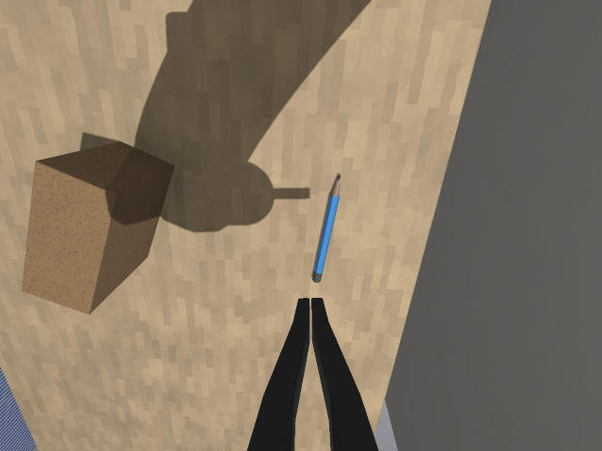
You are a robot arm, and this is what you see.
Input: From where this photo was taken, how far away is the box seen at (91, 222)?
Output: 20.9 cm.
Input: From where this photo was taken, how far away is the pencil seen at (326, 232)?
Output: 30.5 cm.
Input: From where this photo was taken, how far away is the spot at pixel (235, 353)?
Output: 38.6 cm.
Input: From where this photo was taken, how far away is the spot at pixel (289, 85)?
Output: 26.0 cm.
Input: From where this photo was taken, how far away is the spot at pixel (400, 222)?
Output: 30.8 cm.
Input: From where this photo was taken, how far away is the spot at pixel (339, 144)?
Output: 27.8 cm.
